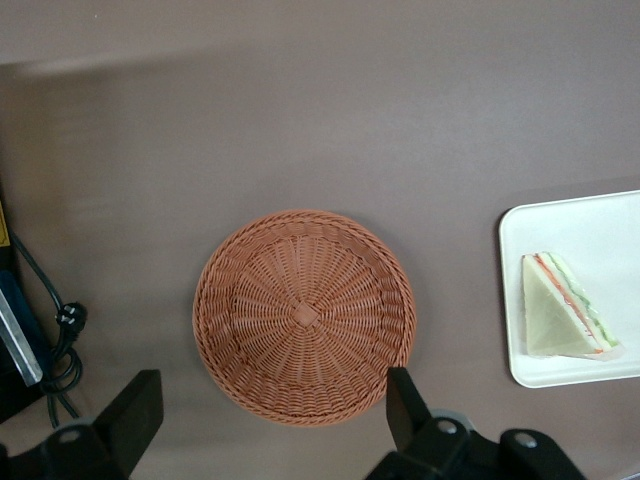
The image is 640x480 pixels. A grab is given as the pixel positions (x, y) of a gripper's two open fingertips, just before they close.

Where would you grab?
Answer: [[561, 359], [609, 324]]

